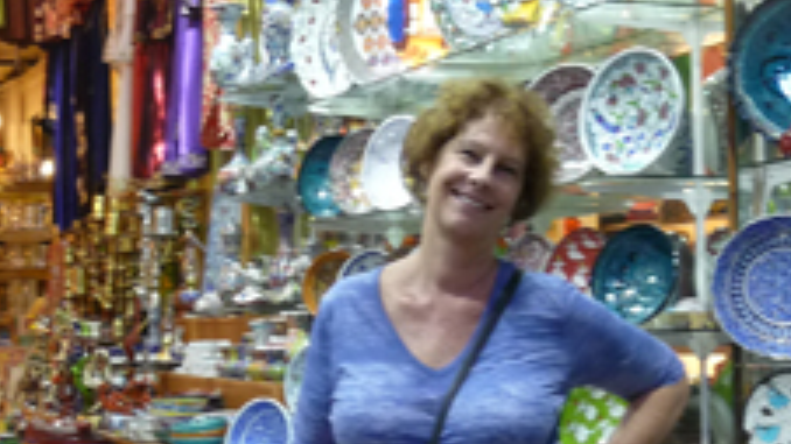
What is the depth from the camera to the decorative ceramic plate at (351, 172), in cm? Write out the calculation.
Edges: (350, 130), (350, 216)
Physical size across the line of sight ~ 28.6 cm
Apparent size = 216 - 130 = 86 px
Focal length ~ 1420 px
Distance = focal length * physical size / apparent size = 1420 * 28.6 / 86 = 472.2 cm
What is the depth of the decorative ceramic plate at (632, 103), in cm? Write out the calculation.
Edges: (631, 47), (631, 176)
Physical size across the line of sight ~ 30.1 cm
Apparent size = 176 - 47 = 129 px
Distance = focal length * physical size / apparent size = 1420 * 30.1 / 129 = 331.3 cm
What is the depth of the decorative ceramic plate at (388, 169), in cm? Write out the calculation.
Edges: (389, 116), (390, 212)
Physical size across the line of sight ~ 29.8 cm
Apparent size = sqrt((390 - 389)**2 + (212 - 116)**2) = 96 px
Distance = focal length * physical size / apparent size = 1420 * 29.8 / 96 = 440.8 cm
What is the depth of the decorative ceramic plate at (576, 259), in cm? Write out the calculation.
Edges: (596, 228), (576, 287)
Physical size across the line of sight ~ 15.2 cm
Apparent size = sqrt((596 - 576)**2 + (287 - 228)**2) = 62 px
Distance = focal length * physical size / apparent size = 1420 * 15.2 / 62 = 348.1 cm
